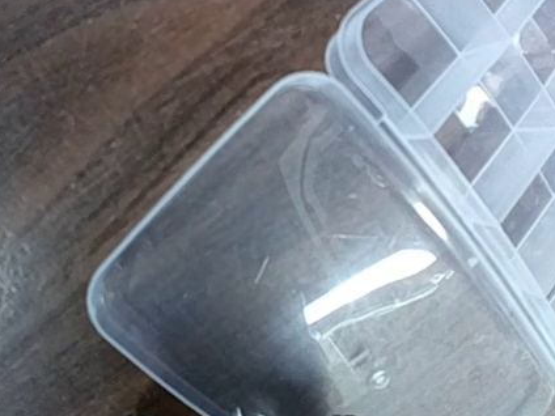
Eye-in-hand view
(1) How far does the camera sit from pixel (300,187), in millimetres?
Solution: It's 95 mm away.
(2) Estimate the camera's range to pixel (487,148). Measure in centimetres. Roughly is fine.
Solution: It's 10 cm away.
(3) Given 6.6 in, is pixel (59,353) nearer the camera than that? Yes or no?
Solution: yes
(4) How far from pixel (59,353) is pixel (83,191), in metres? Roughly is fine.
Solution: Straight line: 0.04 m.
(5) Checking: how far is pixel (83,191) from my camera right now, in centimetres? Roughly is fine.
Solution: I'd say 8 cm.
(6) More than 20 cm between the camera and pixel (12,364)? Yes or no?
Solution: no
